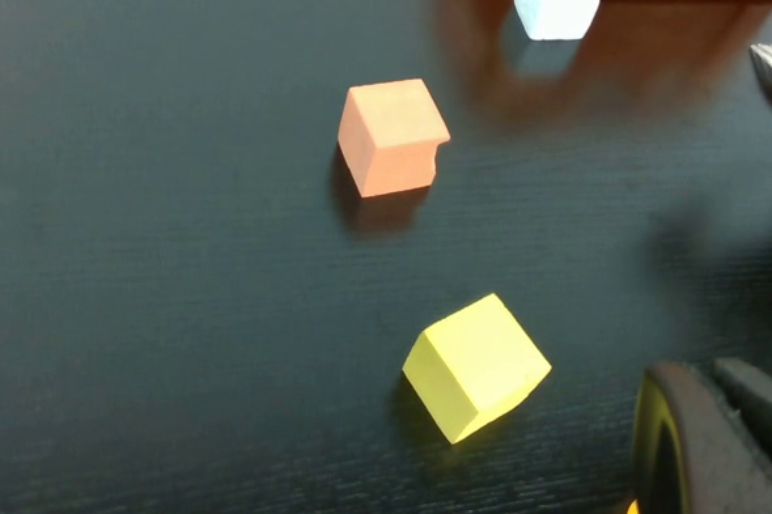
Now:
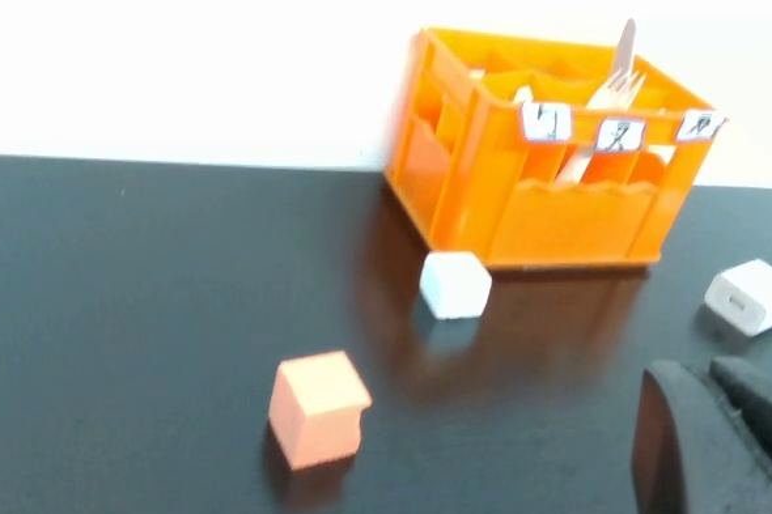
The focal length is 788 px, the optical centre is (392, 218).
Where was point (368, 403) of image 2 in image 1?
[446, 138]
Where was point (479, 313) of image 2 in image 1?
[580, 36]
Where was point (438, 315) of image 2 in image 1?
[533, 36]
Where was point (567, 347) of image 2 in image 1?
[675, 81]
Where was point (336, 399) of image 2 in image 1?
[411, 132]
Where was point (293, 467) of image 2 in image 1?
[363, 195]
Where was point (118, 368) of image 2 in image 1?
[179, 76]
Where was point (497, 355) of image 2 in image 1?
[594, 86]
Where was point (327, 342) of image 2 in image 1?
[405, 61]
